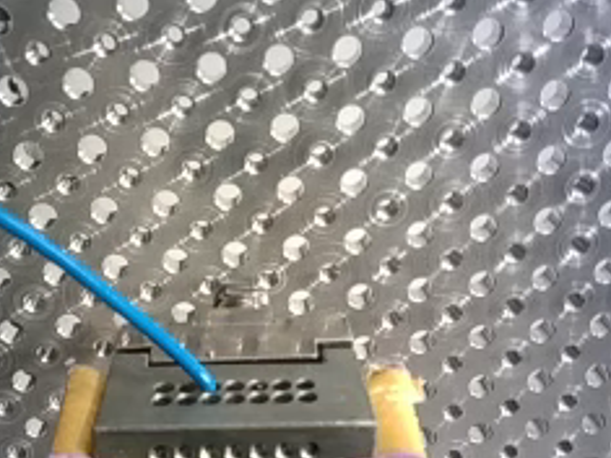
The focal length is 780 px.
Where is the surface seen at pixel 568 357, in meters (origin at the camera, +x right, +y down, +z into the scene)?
(0.099, 0.049, 0.308)

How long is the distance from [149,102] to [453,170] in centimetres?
10.5

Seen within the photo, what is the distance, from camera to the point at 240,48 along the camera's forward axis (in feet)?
0.824

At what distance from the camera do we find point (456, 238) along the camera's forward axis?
0.284m

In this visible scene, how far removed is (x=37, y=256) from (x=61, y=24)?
0.080 metres

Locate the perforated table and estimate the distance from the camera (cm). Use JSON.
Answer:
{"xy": [518, 209], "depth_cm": 28.3}

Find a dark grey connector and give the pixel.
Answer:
(235, 430)

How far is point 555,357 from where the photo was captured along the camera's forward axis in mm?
307

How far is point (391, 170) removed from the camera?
0.893 feet

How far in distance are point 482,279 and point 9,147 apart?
173 mm

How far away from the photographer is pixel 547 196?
282mm

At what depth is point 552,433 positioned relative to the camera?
0.320 meters

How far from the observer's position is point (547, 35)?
0.262 metres

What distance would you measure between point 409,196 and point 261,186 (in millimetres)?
51

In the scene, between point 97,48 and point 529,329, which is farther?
point 529,329

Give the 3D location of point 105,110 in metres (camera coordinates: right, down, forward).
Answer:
(-0.065, -0.039, 0.254)

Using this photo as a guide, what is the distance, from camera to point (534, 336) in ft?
0.994
